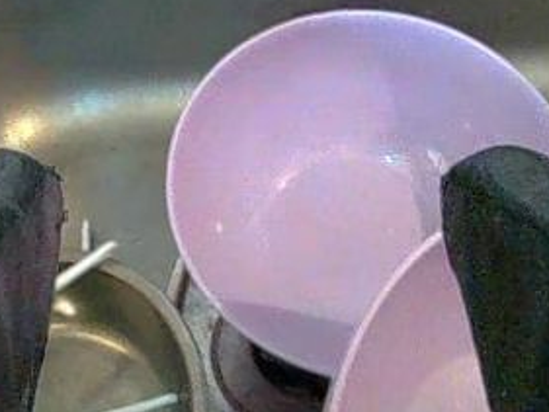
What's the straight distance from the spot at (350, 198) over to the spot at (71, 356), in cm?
11.9 cm.
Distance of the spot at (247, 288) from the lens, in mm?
278 mm.
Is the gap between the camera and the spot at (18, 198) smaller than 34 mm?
No.
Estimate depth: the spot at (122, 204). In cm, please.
36.0 cm.
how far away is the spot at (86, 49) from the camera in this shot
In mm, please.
383 mm.
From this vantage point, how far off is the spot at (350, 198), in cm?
29.9 cm.
